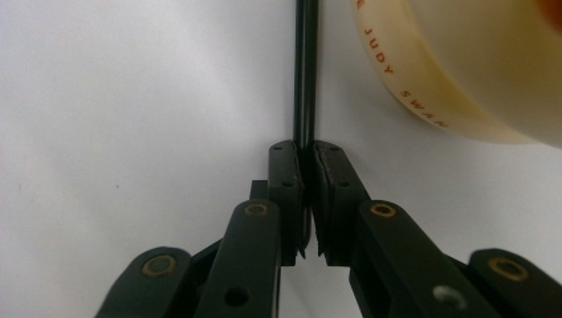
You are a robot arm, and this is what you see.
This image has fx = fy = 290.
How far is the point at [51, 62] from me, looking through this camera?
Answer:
9.9 cm.
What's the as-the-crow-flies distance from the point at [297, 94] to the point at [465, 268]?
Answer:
6.8 cm.
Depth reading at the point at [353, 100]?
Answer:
10.2 cm.
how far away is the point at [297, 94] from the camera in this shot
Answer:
10.0 cm.
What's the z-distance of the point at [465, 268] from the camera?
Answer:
5.9 cm.
